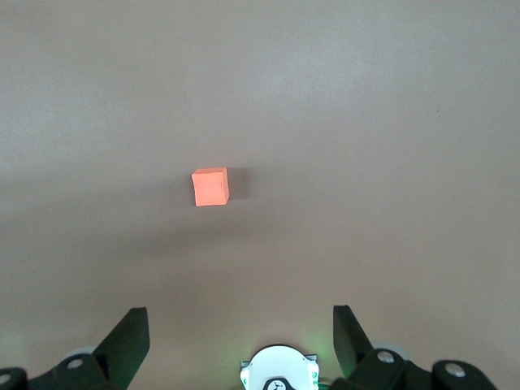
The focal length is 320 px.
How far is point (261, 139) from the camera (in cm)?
63.1
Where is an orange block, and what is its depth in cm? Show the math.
Pixel: (210, 180)
Opposite edges: (208, 168), (212, 205)
Size in the image = √((212 - 208)² + (205 - 168)²) = 37 px
Actual size ≈ 7.0 cm
Distance from the camera = focal length × actual size / size in the image = 320 × 7.0 / 37 = 60.5 cm
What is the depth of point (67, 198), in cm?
68.1
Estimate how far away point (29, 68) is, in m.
0.612
